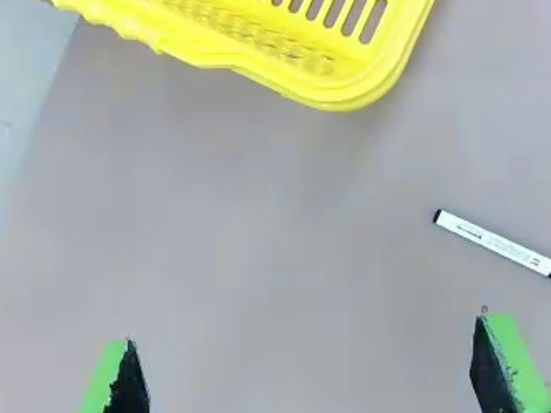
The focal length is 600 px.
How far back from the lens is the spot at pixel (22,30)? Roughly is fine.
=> 151 centimeters
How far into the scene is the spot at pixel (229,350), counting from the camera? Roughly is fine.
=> 45 centimeters
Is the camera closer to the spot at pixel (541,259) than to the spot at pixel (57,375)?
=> yep
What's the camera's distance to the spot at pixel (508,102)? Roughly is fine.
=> 38 centimeters
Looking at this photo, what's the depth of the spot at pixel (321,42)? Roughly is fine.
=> 40 centimeters
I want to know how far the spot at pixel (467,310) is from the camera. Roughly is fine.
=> 40 centimeters
